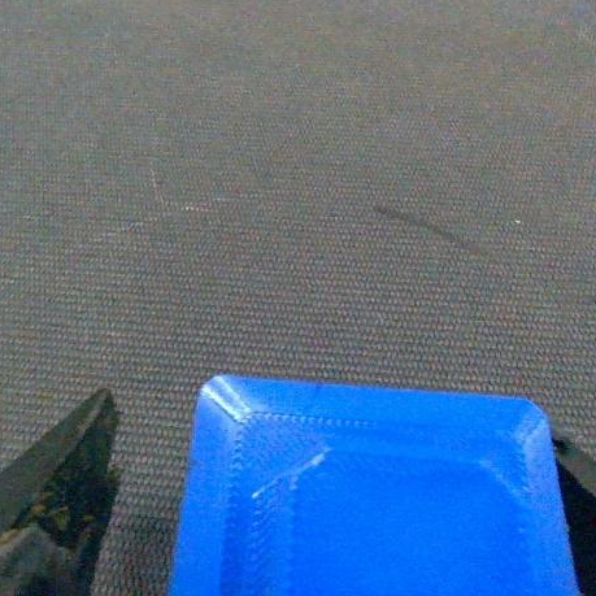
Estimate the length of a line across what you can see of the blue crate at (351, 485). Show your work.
Real size ≈ 4.9 cm
Opposite edges: (187, 485), (557, 485)
Apparent size = 557 - 187 = 370 px
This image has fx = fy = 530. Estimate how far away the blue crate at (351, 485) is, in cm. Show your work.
Distance = focal length · real size / apparent size = 530 · 4.9 / 370 = 7.0 cm
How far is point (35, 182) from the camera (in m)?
0.176
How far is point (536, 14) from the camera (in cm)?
23.0
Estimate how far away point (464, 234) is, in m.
0.162
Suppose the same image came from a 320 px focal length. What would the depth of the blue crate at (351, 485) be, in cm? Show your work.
Distance = focal length · real size / apparent size = 320 · 4.9 / 370 = 4.2 cm
